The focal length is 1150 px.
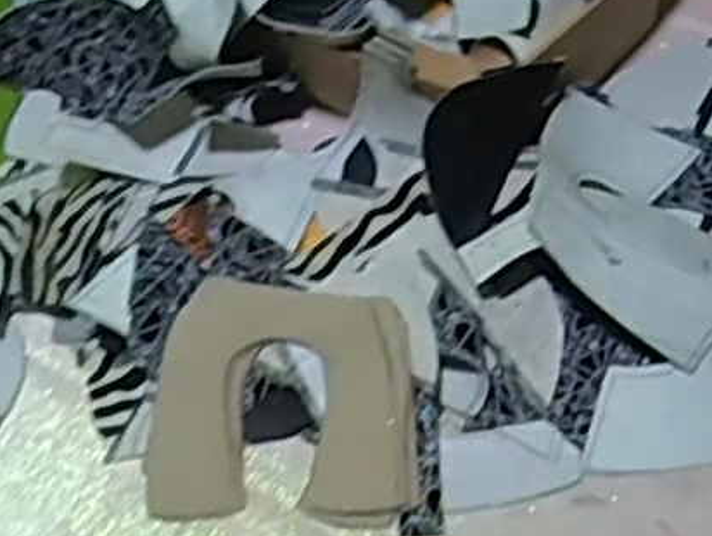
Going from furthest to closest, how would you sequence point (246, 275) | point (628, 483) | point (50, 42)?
point (50, 42) > point (246, 275) > point (628, 483)

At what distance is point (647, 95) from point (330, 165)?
8.54 inches

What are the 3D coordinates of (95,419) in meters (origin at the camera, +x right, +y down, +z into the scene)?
(-0.157, 0.091, 0.695)

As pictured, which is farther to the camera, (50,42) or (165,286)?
(50,42)

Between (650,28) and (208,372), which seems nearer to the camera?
(208,372)

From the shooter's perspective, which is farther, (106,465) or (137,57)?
(137,57)

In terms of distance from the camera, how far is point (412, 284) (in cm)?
69.0

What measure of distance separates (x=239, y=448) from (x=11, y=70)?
317 mm

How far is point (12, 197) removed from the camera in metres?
0.78

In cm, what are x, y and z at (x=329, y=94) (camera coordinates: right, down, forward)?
(-1.9, -12.3, 80.9)

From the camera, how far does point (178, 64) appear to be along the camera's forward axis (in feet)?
2.46

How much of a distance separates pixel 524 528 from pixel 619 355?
116mm

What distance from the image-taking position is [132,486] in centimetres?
67.0

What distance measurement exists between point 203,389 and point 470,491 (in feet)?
0.55

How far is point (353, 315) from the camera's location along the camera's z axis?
0.69m

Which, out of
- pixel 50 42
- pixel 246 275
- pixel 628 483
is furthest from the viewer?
pixel 50 42

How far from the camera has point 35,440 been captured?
0.70 m

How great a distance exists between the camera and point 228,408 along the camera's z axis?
67.6 cm

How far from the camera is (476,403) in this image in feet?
2.21

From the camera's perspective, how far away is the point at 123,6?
29.67 inches

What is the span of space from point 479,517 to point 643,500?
91 mm

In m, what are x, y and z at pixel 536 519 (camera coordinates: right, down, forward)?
(0.100, 0.139, 0.641)

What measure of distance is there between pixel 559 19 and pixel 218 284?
0.26 meters
